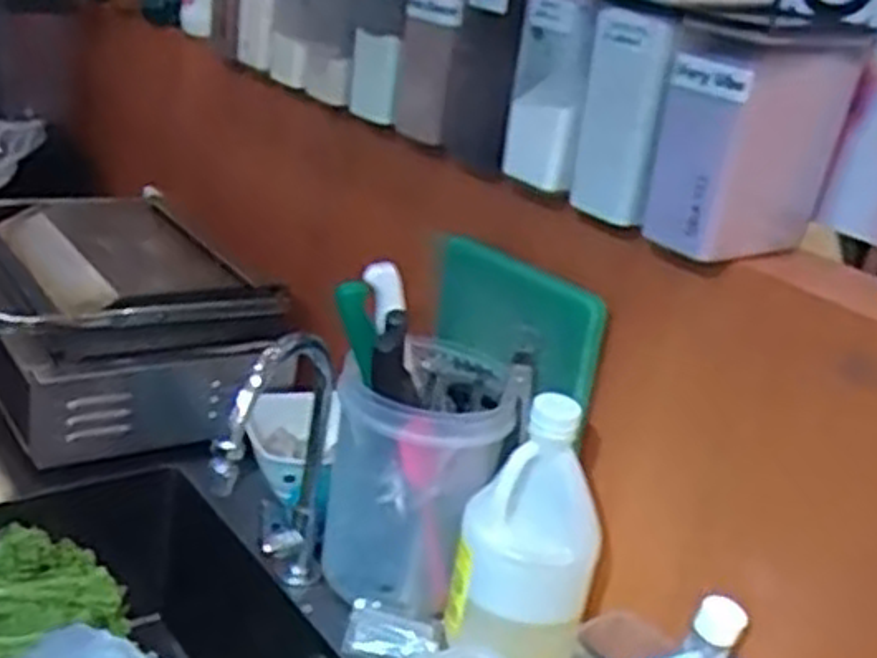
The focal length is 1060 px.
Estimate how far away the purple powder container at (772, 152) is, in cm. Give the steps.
Opposite edges: (780, 19), (724, 262)
Physical size ≈ 19.1 cm
Apparent size = sqrt((780 - 724)^2 + (262 - 19)^2) = 249 px
Distance from the camera = focal length * physical size / apparent size = 1060 * 19.1 / 249 = 81.3 cm
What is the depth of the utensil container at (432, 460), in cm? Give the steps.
Opposite edges: (419, 337), (419, 616)
Physical size ≈ 26.2 cm
Apparent size = 616 - 337 = 279 px
Distance from the camera = focal length * physical size / apparent size = 1060 * 26.2 / 279 = 99.5 cm
